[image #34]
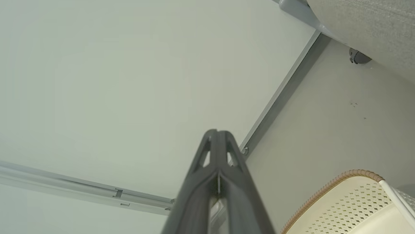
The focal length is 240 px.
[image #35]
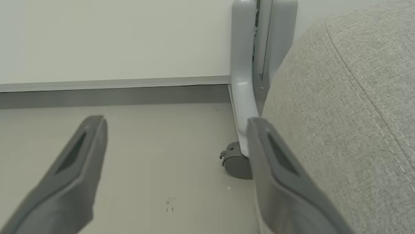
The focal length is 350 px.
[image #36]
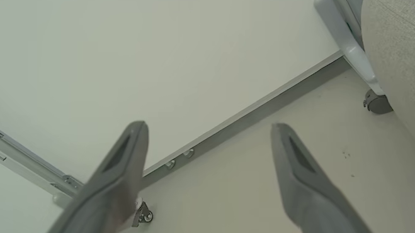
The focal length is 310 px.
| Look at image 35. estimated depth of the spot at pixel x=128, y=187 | 57.5 centimetres |
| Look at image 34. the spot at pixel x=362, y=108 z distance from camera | 58.3 centimetres |
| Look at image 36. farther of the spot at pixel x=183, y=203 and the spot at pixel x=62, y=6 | the spot at pixel x=183, y=203 |
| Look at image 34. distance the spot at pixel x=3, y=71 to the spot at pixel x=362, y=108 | 106.4 centimetres |
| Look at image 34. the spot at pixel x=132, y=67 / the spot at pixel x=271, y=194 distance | 63.9 centimetres |
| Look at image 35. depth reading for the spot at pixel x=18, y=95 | 76.8 centimetres |
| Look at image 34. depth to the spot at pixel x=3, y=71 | 73.9 centimetres |
